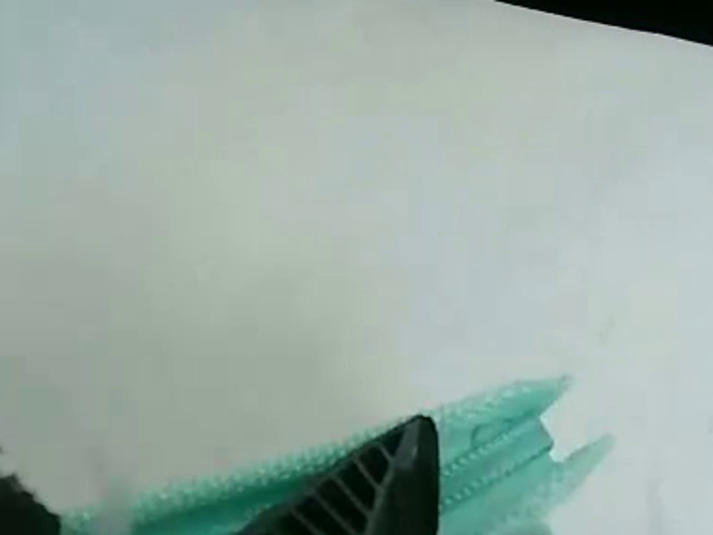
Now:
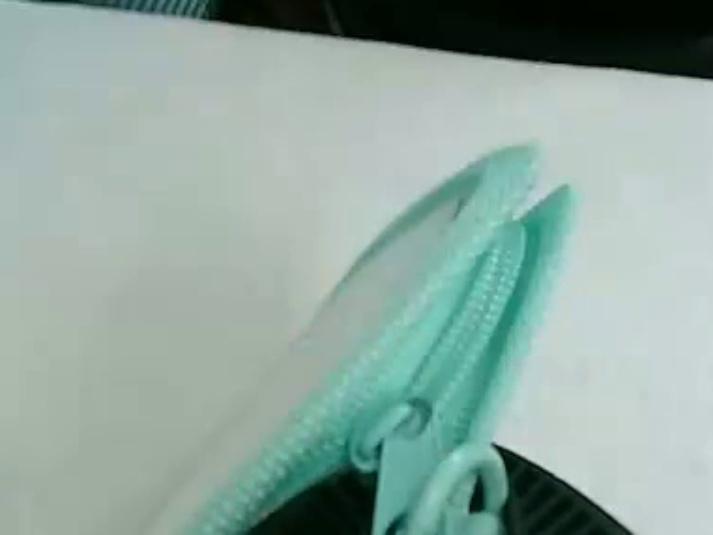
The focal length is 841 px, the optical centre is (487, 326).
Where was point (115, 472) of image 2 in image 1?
[120, 315]
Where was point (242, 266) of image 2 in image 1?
[278, 107]
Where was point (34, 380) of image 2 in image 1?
[37, 206]
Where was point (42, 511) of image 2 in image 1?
[35, 349]
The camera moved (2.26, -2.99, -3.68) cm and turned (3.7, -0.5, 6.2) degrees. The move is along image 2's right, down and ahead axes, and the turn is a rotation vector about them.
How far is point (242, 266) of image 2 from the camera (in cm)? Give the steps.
Same point in image 1: (278, 107)
Lens distortion: small
Corrected for the turn = (278, 107) rotated by (-3.7, 0.5, -6.2) degrees = (269, 187)
Shift in y = 187 − 266 = -79 px
Pixels from centre = 187 − 326 = -139 px
Depth = (focal length × move down − pixels from centre × move ahead) / shift = (841 × (-2.99) − (-139) × (-3.68)) / (-79) = (-2514.59 − 511.52) / (-79) = -3026.11 / (-79) = 38.3 cm
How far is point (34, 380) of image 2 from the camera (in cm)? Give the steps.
Same point in image 1: (37, 206)
Lens distortion: small
Corrected for the turn = (37, 206) rotated by (-3.7, 0.5, -6.2) degrees = (41, 310)
Shift in y = 310 − 380 = -70 px
Pixels from centre = 310 − 326 = -16 px
Depth = (focal length × move down − pixels from centre × move ahead) / shift = (841 × (-2.99) − (-16) × (-3.68)) / (-70) = (-2514.59 − 58.88) / (-70) = -2573.47 / (-70) = 36.8 cm
